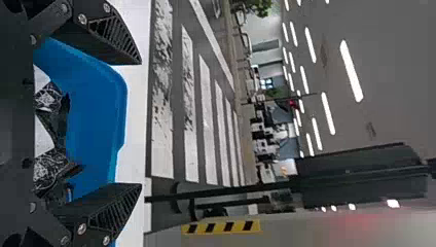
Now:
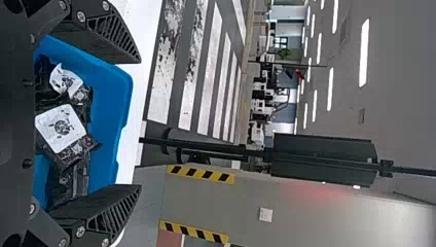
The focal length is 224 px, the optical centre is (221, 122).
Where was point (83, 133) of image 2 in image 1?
[50, 145]
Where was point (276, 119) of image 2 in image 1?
[281, 157]
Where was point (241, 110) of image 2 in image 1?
[245, 154]
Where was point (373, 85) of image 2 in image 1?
[371, 97]
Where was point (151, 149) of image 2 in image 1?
[161, 209]
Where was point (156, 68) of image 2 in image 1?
[153, 119]
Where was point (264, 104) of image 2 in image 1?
[266, 143]
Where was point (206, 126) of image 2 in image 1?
[214, 174]
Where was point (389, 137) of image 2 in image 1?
[410, 142]
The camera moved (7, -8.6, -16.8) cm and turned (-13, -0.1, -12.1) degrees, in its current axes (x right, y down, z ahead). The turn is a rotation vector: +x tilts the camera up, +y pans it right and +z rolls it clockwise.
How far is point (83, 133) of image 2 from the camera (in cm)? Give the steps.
In image 1: (50, 145)
Lens distortion: small
With the camera's turn undone = (50, 145) rotated by (13, 0.1, 12.1) degrees = (51, 57)
Parallax in y = 57 − 133 = -76 px
Pixels from centre = 57 − 122 = -65 px
Depth = (focal length × move down − pixels from centre × move ahead) ÷ parallax = (224 × (-8.6) − (-65) × (-16.8)) ÷ (-76) = (-1926.4 − 1092) ÷ (-76) = -3018.4 ÷ (-76) = 39.7 cm
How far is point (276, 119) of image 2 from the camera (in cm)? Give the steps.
In image 1: (281, 157)
Lens distortion: small
With the camera's turn undone = (281, 157) rotated by (13, 0.1, 12.1) degrees = (277, 118)
Parallax in x = 277 − 276 = 1 px, too small to triangulate
Depth ≈ 1059.6 cm
